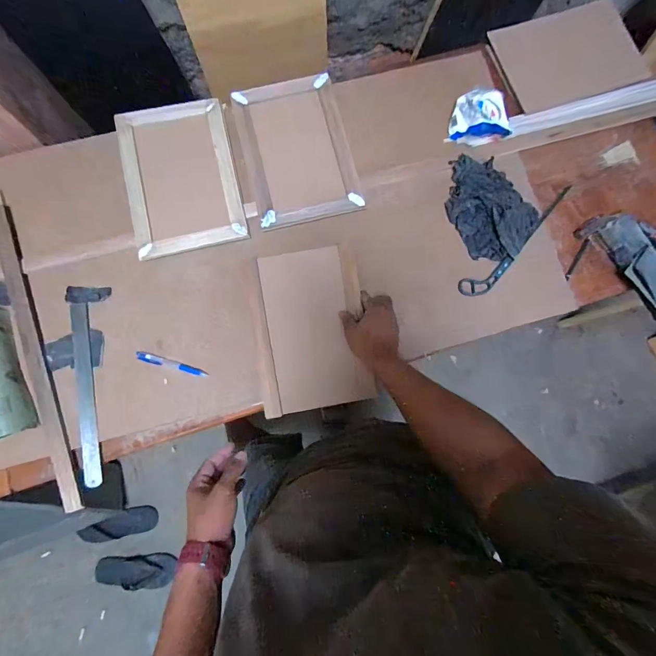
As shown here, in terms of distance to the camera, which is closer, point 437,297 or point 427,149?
point 437,297

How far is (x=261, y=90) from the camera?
752mm

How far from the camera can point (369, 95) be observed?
0.860 m

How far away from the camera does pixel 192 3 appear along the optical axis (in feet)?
2.607

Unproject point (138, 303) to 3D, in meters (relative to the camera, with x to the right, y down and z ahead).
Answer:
(-0.354, -0.046, 0.689)

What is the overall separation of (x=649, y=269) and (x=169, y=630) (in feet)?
3.163

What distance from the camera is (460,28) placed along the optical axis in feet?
3.646

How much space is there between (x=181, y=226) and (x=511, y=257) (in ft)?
2.084

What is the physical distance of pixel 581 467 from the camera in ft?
4.946

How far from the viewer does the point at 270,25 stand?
34.73 inches

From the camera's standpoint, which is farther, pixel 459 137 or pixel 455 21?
pixel 455 21

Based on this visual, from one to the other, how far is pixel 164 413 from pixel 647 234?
1.003 metres

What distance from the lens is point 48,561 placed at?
4.232ft

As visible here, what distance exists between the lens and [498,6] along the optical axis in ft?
3.522

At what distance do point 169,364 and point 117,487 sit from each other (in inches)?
38.28

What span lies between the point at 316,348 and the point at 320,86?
53.2 centimetres

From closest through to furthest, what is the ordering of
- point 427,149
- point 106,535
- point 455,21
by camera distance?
point 427,149 < point 455,21 < point 106,535

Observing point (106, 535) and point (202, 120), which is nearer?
point (202, 120)

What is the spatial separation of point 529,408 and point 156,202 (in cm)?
157.0

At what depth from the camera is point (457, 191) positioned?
72.3 cm

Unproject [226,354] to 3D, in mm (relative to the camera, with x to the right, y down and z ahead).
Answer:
(-188, 49, 686)

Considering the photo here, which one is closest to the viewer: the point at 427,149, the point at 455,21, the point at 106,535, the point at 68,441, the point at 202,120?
the point at 68,441

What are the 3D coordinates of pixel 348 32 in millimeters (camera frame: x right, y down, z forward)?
(56, -825, 1029)
